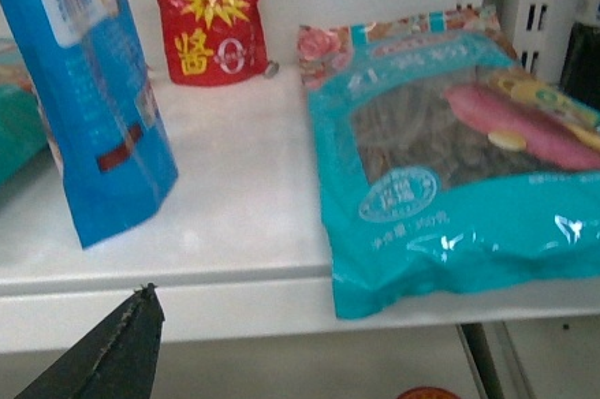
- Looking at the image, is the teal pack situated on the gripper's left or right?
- right
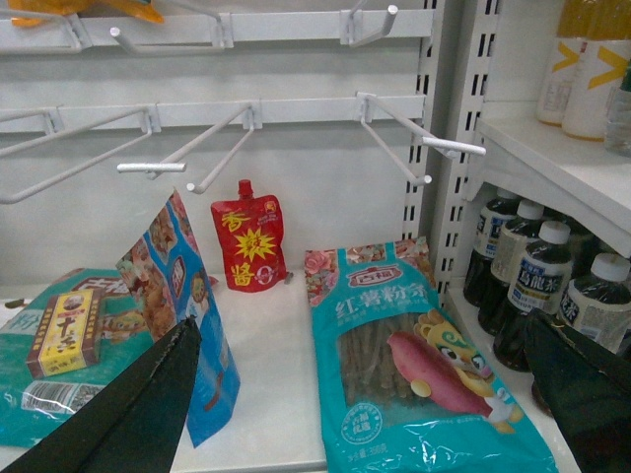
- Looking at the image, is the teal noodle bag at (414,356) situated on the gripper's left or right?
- right
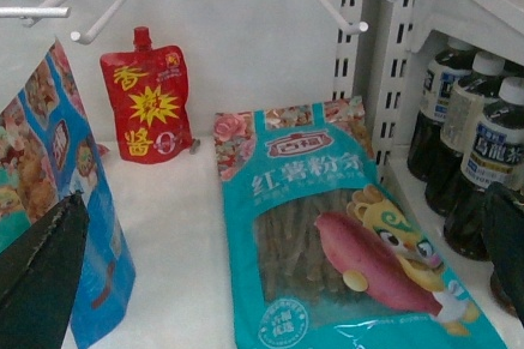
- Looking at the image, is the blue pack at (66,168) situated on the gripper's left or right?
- left
